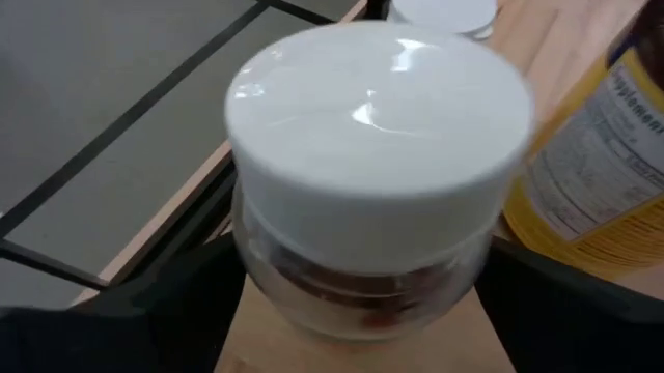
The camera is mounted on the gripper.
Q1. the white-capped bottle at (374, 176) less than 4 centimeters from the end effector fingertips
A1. no

